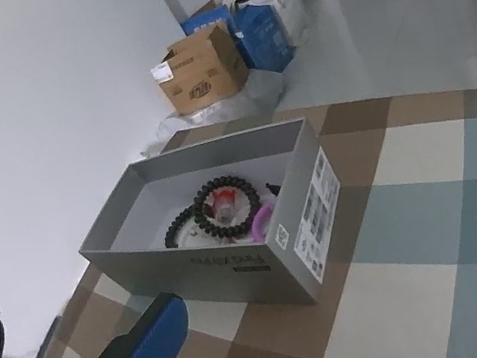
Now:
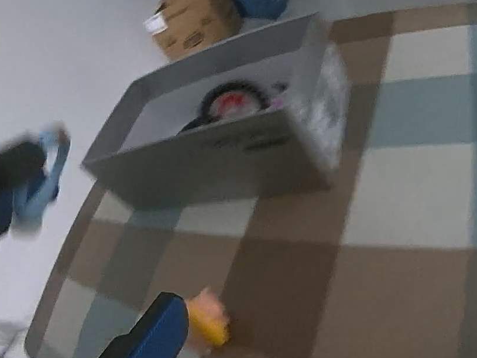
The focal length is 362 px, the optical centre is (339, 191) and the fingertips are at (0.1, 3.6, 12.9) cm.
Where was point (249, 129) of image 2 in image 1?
[236, 255]
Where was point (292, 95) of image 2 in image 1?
[278, 223]
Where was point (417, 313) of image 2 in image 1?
out of view
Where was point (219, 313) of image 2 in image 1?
out of view
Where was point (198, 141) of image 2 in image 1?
[188, 258]
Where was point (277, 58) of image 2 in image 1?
[270, 158]
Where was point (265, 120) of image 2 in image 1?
[250, 250]
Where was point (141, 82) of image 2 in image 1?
[138, 167]
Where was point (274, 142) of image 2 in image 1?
[260, 267]
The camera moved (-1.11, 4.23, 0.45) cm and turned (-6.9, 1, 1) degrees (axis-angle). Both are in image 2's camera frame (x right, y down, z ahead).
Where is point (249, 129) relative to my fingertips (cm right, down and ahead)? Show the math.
In image 1: (236, 255)
Lens distortion: small
Without the rotation = (236, 255) rotated by (6.9, -1, -1) degrees = (231, 213)
Shift in y = 213 - 129 = 84 px
Pixels from centre = 213 - 191 = 22 px
Depth = (focal length * move down - pixels from centre * move ahead) / shift = (362 * 4.23 - 22 * 0.45) / 84 = (1531.26 - 9.9) / 84 = 1521.36 / 84 = 18.1 cm
Right of the camera ≈ -4.7 cm
Down from the camera ≈ -3.2 cm
From the fingertips = (right, down, depth) - fingertips = (-4.7, -3.2, 18.1) - (0.1, 3.6, 12.9) = (-4.8, -6.8, 5.2) cm
Is that point where the fingertips would close? no
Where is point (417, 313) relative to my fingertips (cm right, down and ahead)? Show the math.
In image 1: out of view, so can't triangulate
Depth ≈ 14.9 cm
Right of the camera ≈ 3.4 cm
Down from the camera ≈ 5.3 cm
From the fingertips = (right, down, depth) - fingertips = (3.4, 5.3, 14.9) - (0.1, 3.6, 12.9) = (3.3, 1.7, 2.0) cm
Is that point where the fingertips would close? no
